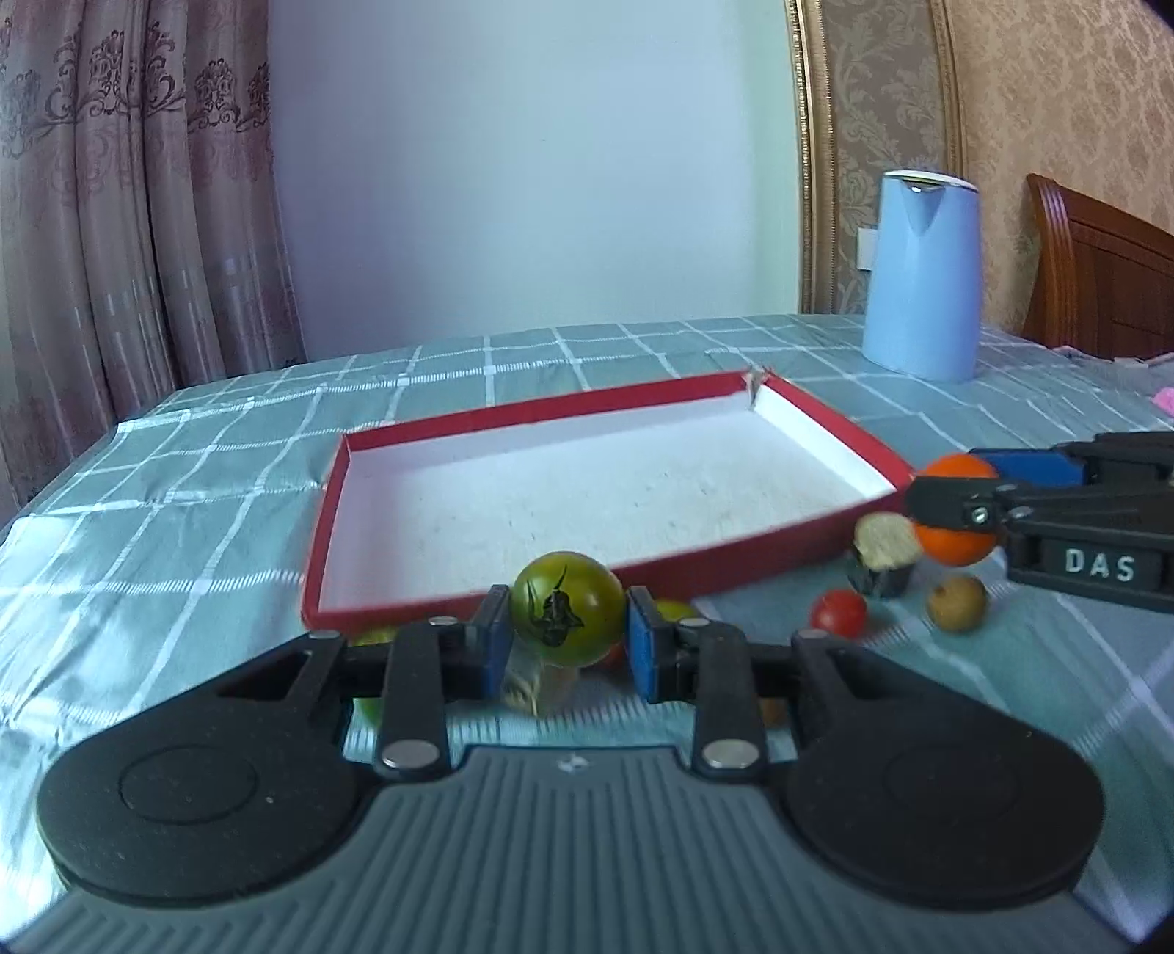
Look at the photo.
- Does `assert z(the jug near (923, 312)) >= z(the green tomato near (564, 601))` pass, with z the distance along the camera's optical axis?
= yes
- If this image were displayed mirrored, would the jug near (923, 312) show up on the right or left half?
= left
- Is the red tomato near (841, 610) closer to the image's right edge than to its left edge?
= yes
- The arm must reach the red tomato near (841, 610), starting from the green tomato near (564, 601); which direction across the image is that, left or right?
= right
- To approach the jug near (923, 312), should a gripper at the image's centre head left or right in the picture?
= right
